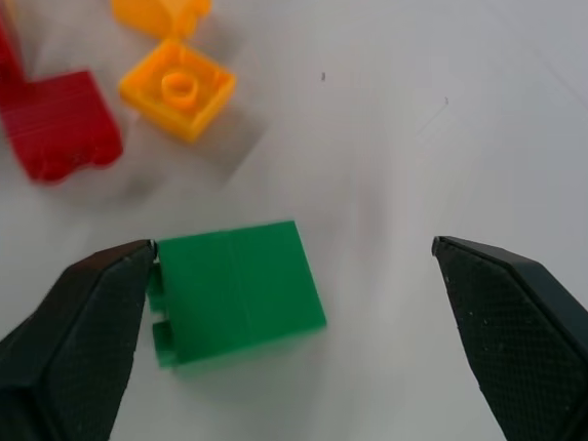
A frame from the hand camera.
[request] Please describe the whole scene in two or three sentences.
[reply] A few plastic toy bricks rest on a smooth, light grey surface that is largely empty on the right. A green brick lies between two dark gripper fingers, while red and yellow-orange pieces appear towards the upper left. Some of the pieces are cut off by the edge of the view.
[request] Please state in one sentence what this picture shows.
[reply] The picture shows several colourful plastic toy bricks on a pale surface, with two dark gripper fingers visible at the lower edges.
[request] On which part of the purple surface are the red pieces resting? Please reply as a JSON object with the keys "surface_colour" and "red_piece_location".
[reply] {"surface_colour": "light grey, not purple", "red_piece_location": "upper left"}
[request] How far from the spot at pixel (243, 285) is the green block located at (234, 290)? No need to be exact.
[reply] 3mm.
